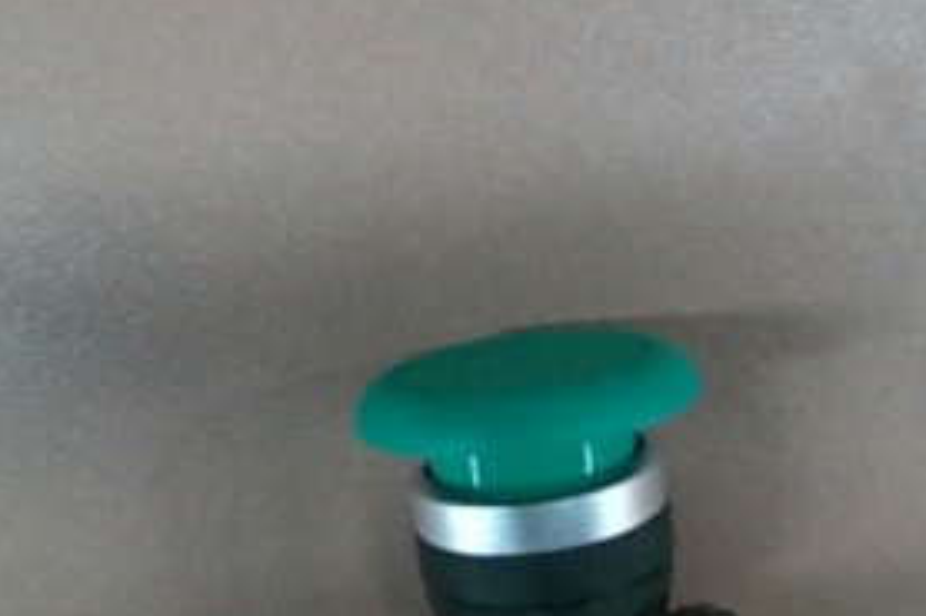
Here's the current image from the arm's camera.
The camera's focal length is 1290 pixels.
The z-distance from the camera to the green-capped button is 133 mm.
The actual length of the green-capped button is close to 36 mm.
